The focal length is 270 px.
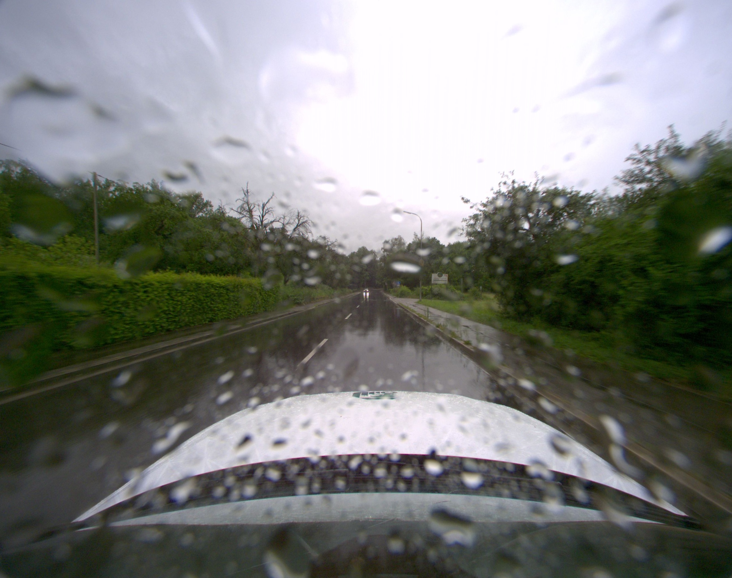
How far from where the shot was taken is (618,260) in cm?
563

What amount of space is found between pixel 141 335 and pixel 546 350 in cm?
1110

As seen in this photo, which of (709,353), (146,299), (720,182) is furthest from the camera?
(146,299)

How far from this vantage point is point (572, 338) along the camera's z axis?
631 cm

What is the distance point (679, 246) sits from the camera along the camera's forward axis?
391 cm

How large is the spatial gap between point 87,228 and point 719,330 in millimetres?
95039

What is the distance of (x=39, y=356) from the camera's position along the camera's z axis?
585 cm

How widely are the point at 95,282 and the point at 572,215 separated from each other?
14287 millimetres

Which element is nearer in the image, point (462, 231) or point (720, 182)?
point (720, 182)

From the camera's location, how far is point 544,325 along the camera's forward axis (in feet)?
27.4

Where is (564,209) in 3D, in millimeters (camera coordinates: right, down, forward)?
(6731, -2688, 9538)

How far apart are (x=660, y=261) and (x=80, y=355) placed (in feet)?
40.0

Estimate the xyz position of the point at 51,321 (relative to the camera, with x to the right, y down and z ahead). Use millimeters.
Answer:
(-7055, 747, 6041)

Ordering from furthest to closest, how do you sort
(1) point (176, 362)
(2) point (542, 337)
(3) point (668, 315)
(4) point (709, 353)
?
(1) point (176, 362)
(2) point (542, 337)
(3) point (668, 315)
(4) point (709, 353)

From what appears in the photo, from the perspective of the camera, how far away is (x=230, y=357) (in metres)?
13.1

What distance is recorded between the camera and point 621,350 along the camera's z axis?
5.30 meters

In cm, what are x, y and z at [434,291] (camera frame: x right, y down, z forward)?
(915, 61, 3962)

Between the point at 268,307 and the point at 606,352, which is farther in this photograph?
the point at 268,307

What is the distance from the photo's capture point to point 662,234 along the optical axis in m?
4.43

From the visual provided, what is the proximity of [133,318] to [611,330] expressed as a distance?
485 inches

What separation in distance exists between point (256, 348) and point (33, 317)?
10.8 meters

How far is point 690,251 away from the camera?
3.89 meters

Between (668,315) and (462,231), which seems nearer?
(668,315)
